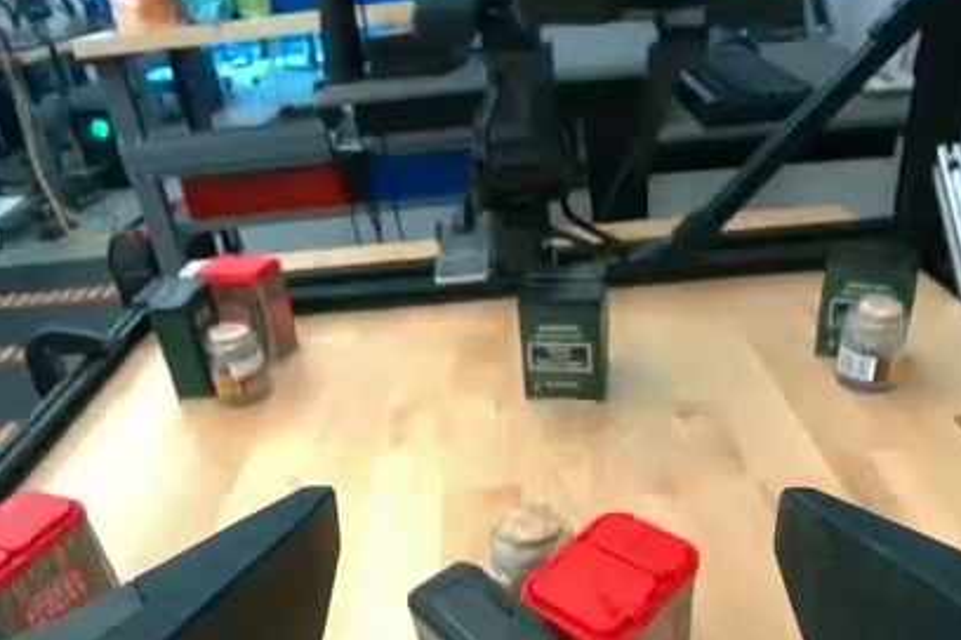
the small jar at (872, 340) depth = 50.9 centimetres.
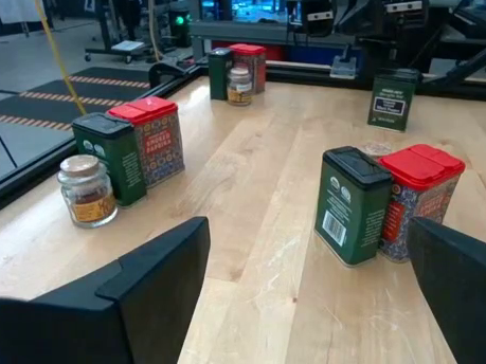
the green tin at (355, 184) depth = 25.1 centimetres.
